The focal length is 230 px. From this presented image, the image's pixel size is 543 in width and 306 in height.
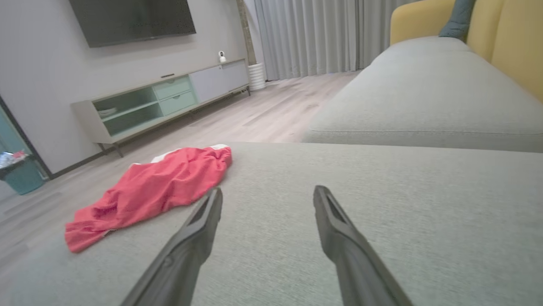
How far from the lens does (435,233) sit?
0.193 meters

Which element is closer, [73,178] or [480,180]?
[480,180]

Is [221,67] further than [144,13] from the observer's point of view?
Yes

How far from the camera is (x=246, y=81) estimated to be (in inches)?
130.08

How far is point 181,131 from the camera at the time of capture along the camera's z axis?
7.526ft

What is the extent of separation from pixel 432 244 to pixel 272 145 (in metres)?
0.357

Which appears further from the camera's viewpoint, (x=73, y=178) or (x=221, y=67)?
(x=221, y=67)

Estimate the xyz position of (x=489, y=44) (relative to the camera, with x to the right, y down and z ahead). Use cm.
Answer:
(113.7, -56.6, 121.0)

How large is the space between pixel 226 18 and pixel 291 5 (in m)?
1.039

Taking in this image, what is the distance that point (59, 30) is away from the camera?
1.784 m

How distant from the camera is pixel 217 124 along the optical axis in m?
2.277

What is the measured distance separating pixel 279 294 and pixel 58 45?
100.43 inches

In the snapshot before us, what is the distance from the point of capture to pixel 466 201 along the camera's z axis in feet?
0.725

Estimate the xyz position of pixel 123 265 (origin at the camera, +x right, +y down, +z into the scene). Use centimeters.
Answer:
(-17.5, 13.2, 24.8)

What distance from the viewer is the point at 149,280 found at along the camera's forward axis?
58 mm

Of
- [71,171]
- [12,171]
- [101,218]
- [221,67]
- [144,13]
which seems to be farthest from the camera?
[221,67]

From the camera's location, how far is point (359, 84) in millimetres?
899

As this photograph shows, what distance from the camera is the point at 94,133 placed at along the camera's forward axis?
1.910 meters

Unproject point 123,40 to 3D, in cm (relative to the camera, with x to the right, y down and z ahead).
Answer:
(-137.5, -104.4, 213.5)

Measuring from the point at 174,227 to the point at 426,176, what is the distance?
1.060ft

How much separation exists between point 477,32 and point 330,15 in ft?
7.821

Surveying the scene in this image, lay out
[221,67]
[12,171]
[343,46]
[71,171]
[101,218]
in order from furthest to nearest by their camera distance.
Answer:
1. [343,46]
2. [221,67]
3. [71,171]
4. [12,171]
5. [101,218]

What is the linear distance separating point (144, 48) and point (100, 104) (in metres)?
0.908
